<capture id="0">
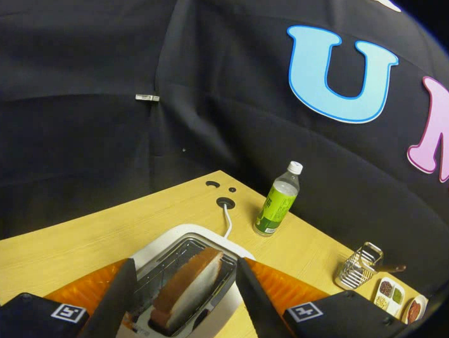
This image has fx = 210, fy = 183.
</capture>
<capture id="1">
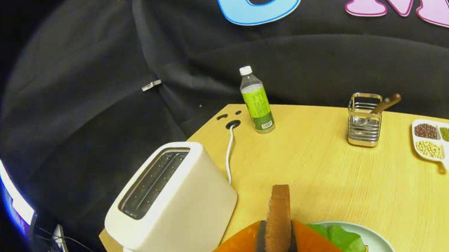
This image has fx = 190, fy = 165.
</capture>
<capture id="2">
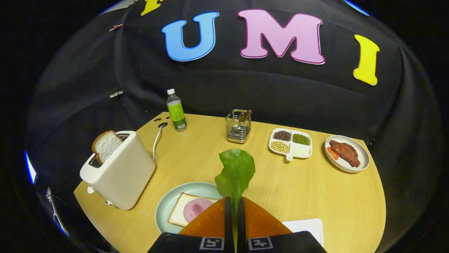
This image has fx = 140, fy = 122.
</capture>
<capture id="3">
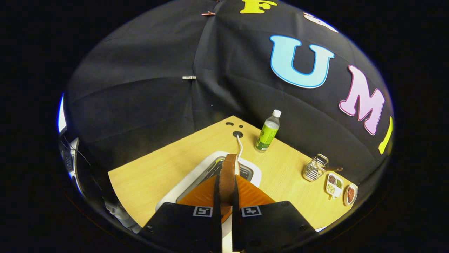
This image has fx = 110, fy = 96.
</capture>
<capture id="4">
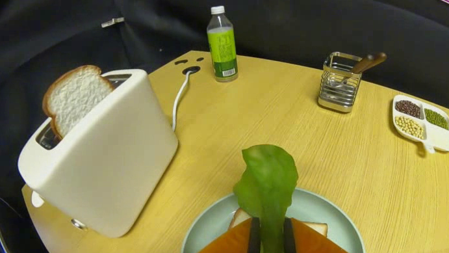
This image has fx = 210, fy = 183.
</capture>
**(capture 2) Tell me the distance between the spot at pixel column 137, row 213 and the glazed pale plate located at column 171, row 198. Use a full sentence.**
The spot at pixel column 137, row 213 and the glazed pale plate located at column 171, row 198 are 126 millimetres apart.

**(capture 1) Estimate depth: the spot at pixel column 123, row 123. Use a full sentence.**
As far as I can tell, the spot at pixel column 123, row 123 is 837 millimetres from the camera.

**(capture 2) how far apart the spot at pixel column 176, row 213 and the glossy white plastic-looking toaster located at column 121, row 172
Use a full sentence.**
Taking depth into account, the spot at pixel column 176, row 213 and the glossy white plastic-looking toaster located at column 121, row 172 are 183 millimetres apart.

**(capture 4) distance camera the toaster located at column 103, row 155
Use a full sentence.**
The camera sees the toaster located at column 103, row 155 at a depth of 212 millimetres.

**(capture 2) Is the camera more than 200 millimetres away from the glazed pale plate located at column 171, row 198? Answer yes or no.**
Yes.

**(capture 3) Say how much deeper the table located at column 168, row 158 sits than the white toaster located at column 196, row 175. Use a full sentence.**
Depth-wise, the table located at column 168, row 158 exceeds the white toaster located at column 196, row 175 by 193 millimetres.

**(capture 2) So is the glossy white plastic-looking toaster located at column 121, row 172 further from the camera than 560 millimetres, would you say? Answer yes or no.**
No.

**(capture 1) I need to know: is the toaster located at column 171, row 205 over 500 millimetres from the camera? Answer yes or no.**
No.

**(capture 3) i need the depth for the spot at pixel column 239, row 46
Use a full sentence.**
The spot at pixel column 239, row 46 is at a depth of 515 millimetres.

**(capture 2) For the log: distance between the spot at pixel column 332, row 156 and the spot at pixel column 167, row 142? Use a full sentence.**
As the crow flies, the spot at pixel column 332, row 156 to the spot at pixel column 167, row 142 is 651 millimetres.

